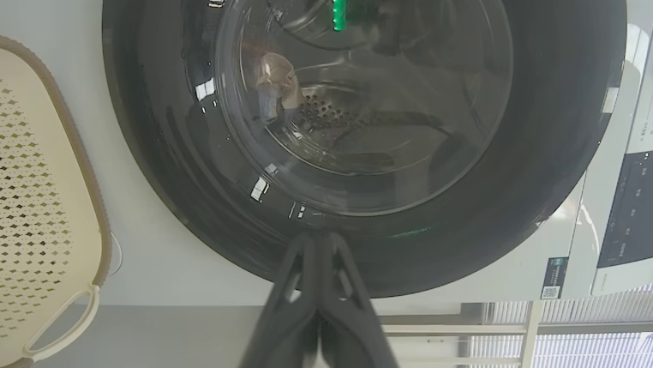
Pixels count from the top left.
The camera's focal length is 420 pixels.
Input: Find the depth of the spot at pixel column 318, row 142. No need to be exact.
Output: ~47 centimetres
Input: Find the depth of the spot at pixel column 596, row 193. No need to be exact.
Output: ~47 centimetres
Input: Find the depth of the spot at pixel column 203, row 298. No need to be exact.
Output: ~59 centimetres
